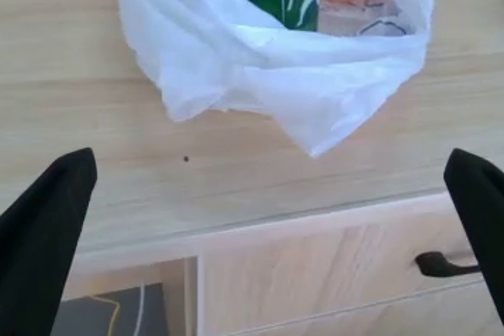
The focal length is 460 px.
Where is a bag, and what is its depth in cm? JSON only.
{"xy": [223, 59], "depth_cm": 23.4}
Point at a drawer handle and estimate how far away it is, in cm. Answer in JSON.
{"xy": [432, 263], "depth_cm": 33.9}
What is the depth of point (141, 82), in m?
0.322
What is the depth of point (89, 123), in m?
0.293
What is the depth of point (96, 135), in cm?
28.6
